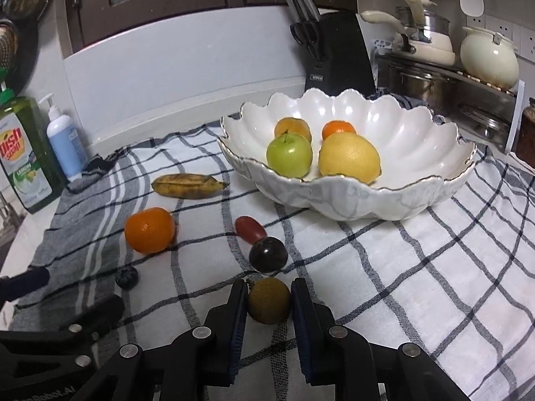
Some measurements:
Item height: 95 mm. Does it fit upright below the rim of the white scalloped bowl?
nope
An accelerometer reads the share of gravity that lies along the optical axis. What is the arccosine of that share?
53°
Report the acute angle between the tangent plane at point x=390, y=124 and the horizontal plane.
52°
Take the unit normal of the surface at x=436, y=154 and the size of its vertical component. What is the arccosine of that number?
51°
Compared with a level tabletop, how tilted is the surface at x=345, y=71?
90°
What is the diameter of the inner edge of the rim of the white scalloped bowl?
273 mm
